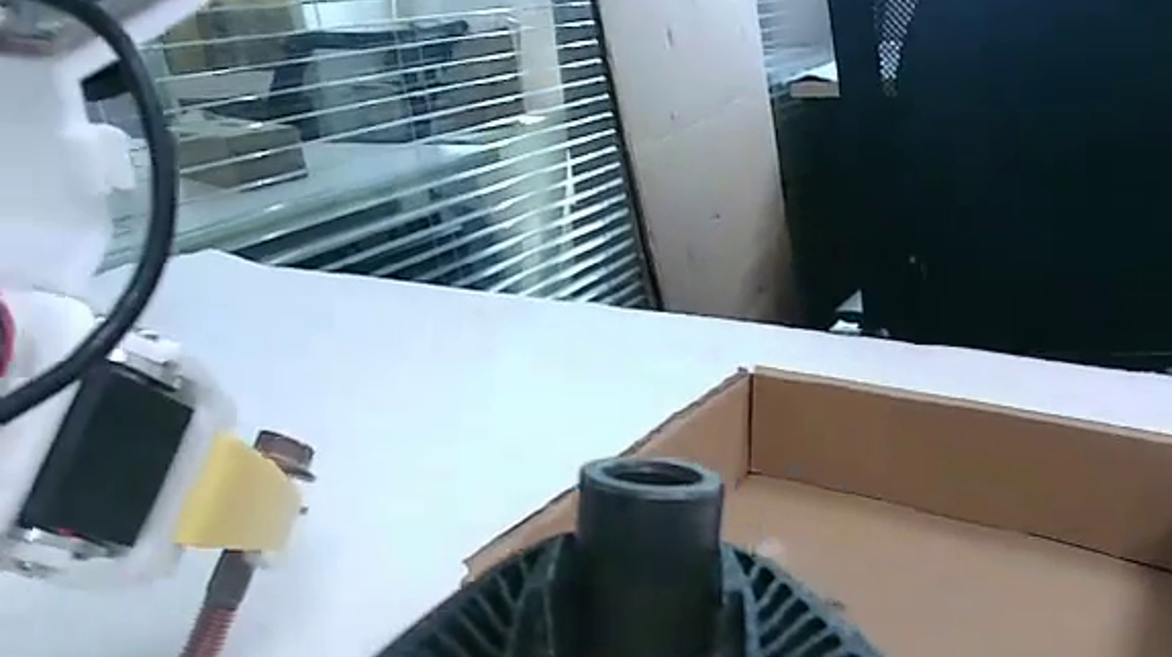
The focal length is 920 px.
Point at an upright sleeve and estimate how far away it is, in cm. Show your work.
Pixel: (644, 623)
Edge pixels: (576, 606), (717, 617)
Span in pixels = √((717 − 576)² + (617 − 606)²) = 141 px
Real span ≈ 1.9 cm
Distance from the camera = focal length × real span ÷ span in pixels = 920 × 1.9 ÷ 141 = 12.4 cm
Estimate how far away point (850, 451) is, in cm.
31.5
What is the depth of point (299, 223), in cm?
85.8
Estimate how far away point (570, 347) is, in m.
0.479
